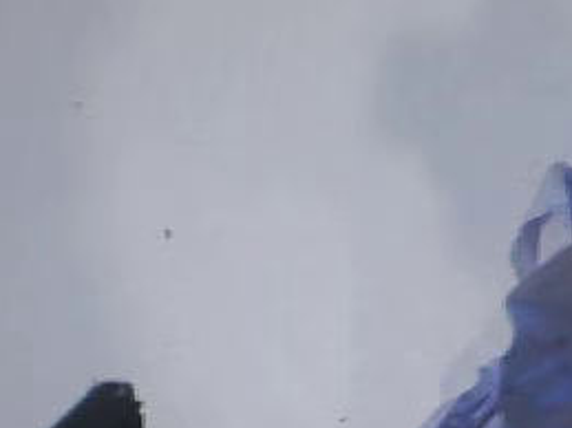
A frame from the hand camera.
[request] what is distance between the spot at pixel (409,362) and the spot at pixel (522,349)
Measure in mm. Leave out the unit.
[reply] 108
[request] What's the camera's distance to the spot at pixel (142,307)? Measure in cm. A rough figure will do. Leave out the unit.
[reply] 27
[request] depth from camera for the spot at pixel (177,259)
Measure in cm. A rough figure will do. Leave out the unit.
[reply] 26
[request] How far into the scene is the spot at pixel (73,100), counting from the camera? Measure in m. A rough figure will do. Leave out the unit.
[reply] 0.29
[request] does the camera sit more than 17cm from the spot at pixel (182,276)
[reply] yes
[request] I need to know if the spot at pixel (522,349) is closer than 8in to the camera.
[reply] yes
